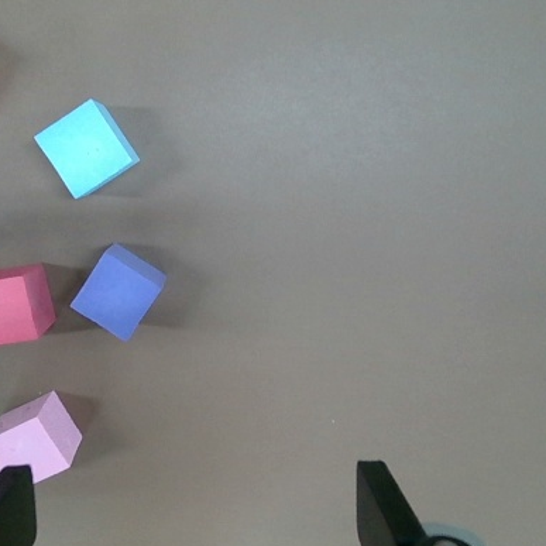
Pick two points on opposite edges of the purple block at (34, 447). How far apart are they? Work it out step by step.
True size: about 7.6 cm
Edges: (15, 408), (49, 476)
Size in pixels = sqrt((49 - 15)^2 + (476 - 408)^2) = 76 px
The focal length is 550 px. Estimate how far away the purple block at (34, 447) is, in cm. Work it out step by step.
Distance from the camera = focal length * true size / size in pixels = 550 * 7.6 / 76 = 55.0 cm
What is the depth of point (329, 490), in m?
0.59
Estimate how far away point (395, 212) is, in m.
0.53
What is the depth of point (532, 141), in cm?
52.1
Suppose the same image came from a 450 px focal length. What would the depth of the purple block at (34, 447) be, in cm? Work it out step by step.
Distance from the camera = focal length * true size / size in pixels = 450 * 7.6 / 76 = 45.0 cm
